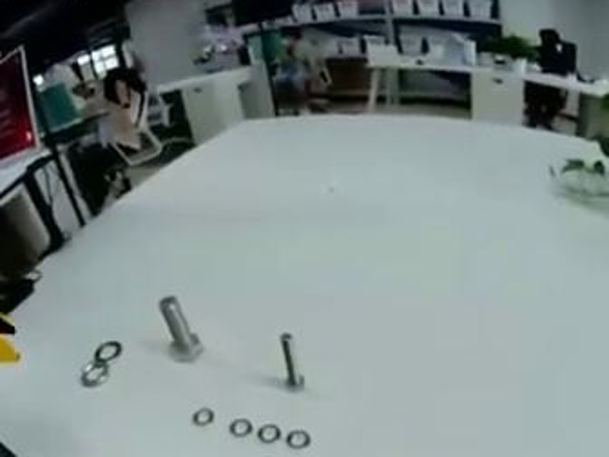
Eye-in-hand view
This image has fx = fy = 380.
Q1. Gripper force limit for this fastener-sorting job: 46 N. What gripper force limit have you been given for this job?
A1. My gripper force limit for this job is 46 N.

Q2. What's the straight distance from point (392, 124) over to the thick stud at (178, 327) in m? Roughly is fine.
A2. 0.9 m.

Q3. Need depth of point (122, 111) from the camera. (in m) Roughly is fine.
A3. 2.3 m.

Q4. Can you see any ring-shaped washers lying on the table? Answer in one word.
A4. Yes

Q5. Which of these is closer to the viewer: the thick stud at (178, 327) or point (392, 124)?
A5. The thick stud at (178, 327).

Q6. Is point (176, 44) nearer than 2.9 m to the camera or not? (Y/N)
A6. N.

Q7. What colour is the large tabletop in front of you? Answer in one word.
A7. White

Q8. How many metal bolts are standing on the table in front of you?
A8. There are two bolts standing on the table.

